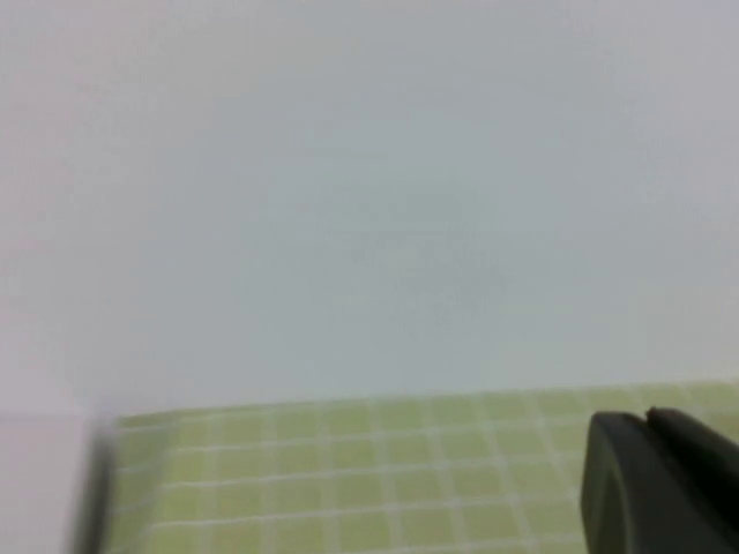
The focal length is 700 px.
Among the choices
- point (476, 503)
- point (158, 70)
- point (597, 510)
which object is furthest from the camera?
point (476, 503)

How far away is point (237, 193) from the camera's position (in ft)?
1.663

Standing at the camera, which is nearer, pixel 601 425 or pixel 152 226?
pixel 601 425

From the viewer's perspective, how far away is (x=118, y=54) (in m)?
0.441

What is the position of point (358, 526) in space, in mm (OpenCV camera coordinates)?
(-10, 188, 545)

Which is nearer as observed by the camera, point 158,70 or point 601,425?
point 601,425

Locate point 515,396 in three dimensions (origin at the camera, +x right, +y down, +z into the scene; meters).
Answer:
(0.136, 0.107, 0.668)

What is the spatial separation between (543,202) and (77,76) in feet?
1.090

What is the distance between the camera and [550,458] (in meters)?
0.600

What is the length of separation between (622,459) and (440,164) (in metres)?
0.424

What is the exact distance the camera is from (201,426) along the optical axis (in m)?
0.648

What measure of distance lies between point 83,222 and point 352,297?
0.683 ft

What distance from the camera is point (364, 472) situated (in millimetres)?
594

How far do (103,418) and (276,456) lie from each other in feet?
0.519

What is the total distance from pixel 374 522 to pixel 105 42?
0.390 meters

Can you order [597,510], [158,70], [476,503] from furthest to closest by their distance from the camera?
[476,503] → [158,70] → [597,510]

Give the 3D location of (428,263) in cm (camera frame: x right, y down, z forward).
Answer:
(4.5, -1.6, 55.3)

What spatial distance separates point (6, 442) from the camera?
2.076 feet

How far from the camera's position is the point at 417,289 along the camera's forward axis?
566 millimetres

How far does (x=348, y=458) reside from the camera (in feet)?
1.993

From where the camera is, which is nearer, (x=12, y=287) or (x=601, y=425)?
(x=601, y=425)

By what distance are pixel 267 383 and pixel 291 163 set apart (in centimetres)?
21.3

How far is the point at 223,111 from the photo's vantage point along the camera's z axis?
469 millimetres
